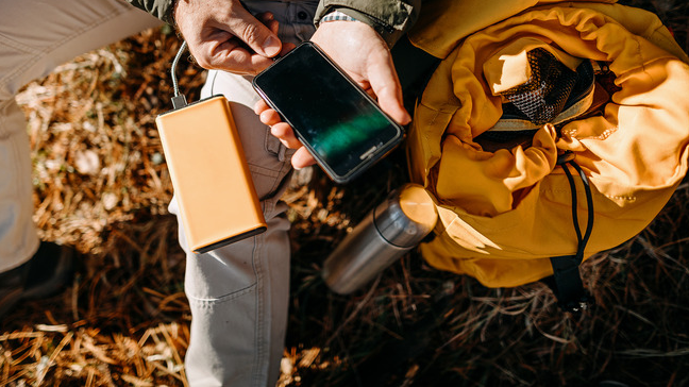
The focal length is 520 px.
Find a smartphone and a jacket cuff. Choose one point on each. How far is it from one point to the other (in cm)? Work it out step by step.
Smartphone: pixel (328, 112), depth ≈ 45.6 cm
Jacket cuff: pixel (367, 7), depth ≈ 45.3 cm
Difference across the image ≈ 9.8 cm
Depth difference = 45.6 - 45.3 = 0.3 cm
Total distance = √(difference across the image² + depth difference²) = √(9.8² + 0.3²) = 9.8 cm
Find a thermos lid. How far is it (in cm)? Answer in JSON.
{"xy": [406, 216], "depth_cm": 57.1}
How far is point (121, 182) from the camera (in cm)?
77.8
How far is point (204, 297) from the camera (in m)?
0.56
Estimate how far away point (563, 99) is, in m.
0.51
